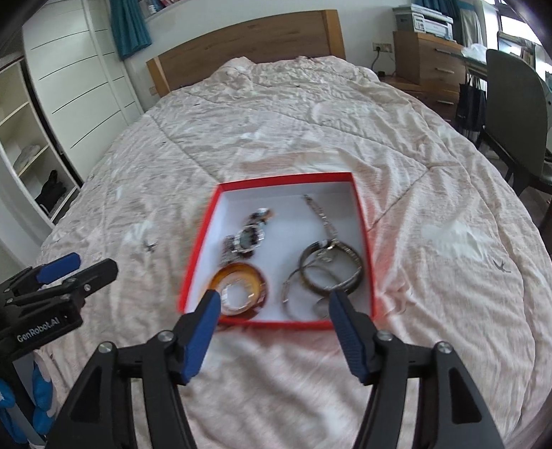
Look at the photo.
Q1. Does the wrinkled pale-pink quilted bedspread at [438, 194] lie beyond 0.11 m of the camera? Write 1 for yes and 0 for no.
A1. 1

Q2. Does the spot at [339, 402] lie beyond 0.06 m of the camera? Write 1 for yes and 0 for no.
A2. 1

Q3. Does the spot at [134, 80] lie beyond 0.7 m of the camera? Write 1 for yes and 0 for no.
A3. 1

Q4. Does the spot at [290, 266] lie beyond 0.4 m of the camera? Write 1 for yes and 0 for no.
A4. 0

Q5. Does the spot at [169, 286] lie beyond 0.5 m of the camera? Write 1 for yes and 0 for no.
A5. 0

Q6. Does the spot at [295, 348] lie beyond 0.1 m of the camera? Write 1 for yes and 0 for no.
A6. 1

